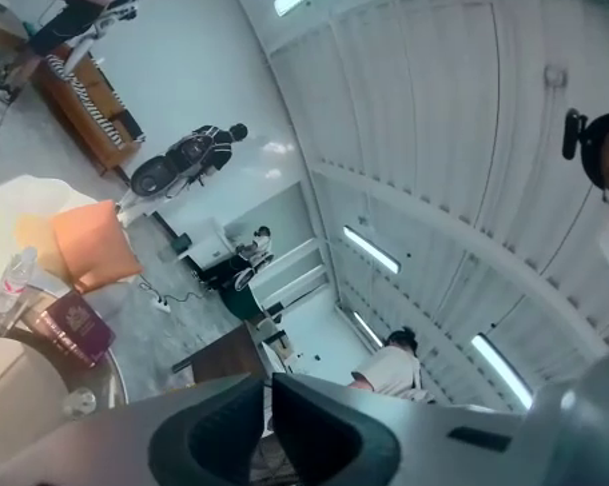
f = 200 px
Q1. What depth would a depth sensor at the camera report for the spot at 159,96 (metres)?
A1. 2.10 metres

Q2. Is the spot at 227,342 nearer than 2 metres to the camera or not? (yes/no)
A2. yes

Q3. Distance of the spot at 314,187 from the lens (metres)?
A3. 4.08 metres

Q4. Checking: how far is the spot at 218,242 from my camera right now (metres)?
A4. 3.10 metres

Q5. Nearer to camera: the spot at 323,188, or the spot at 218,262?
A5. the spot at 218,262

